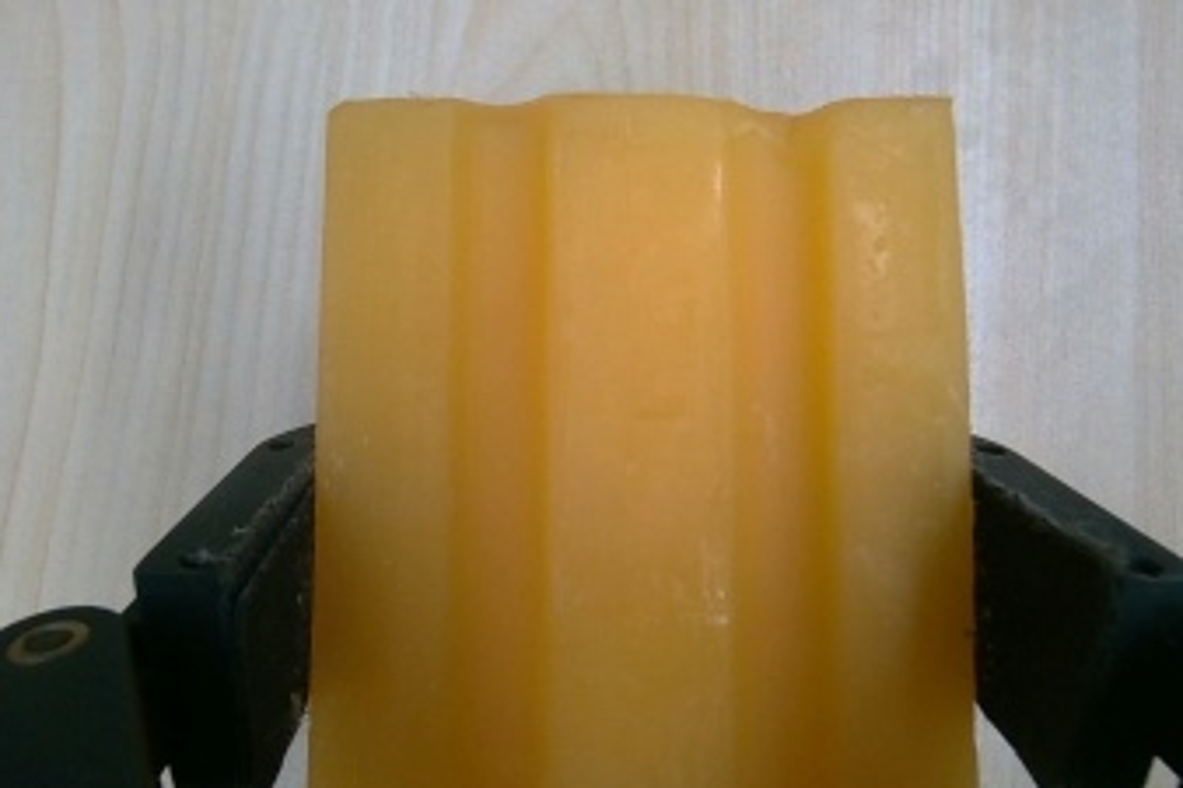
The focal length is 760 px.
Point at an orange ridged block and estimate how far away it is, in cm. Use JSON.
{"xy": [645, 569], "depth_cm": 7.3}
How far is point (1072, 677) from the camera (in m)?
0.07
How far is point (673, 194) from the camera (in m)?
0.08
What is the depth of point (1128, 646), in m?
0.07
